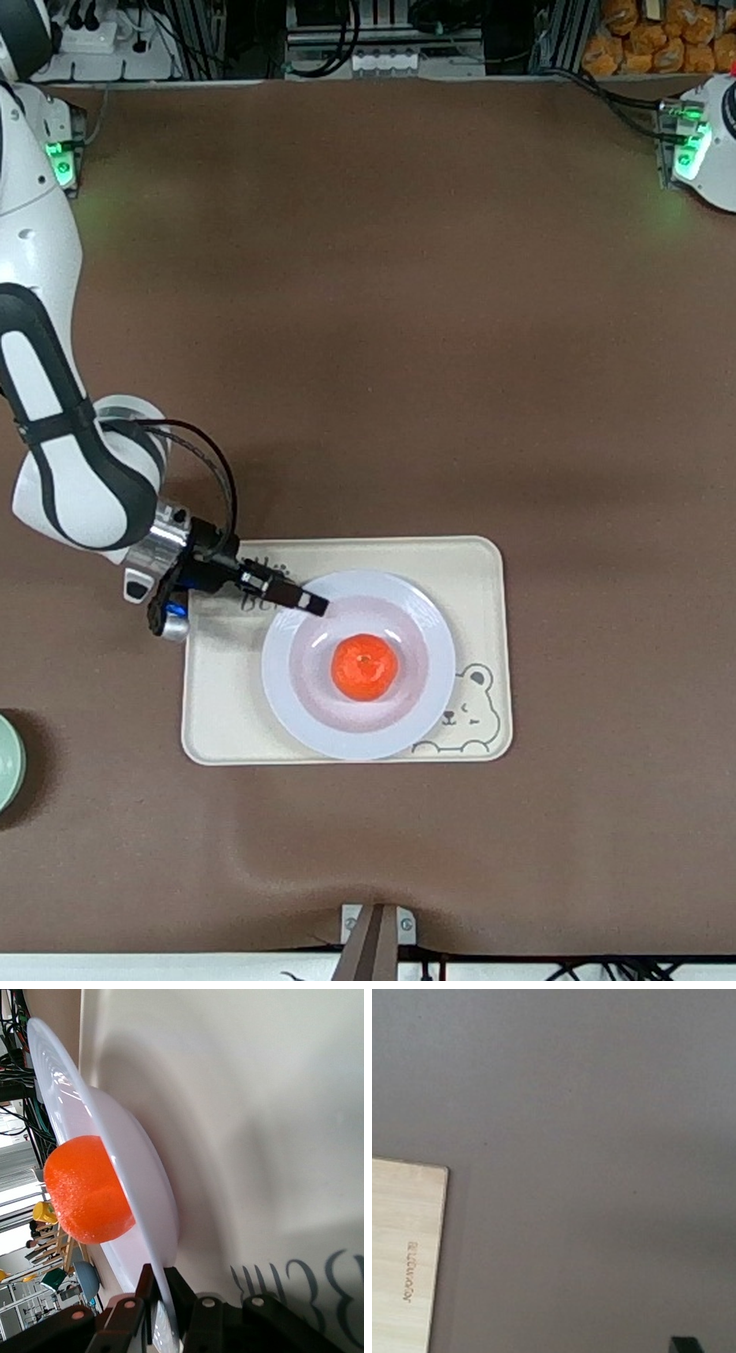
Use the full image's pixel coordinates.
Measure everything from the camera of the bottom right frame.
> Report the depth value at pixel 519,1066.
About 572 millimetres
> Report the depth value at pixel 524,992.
About 558 millimetres
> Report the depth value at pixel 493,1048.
About 568 millimetres
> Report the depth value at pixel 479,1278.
About 613 millimetres
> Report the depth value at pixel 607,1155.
About 591 millimetres
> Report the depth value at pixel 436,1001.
About 558 millimetres
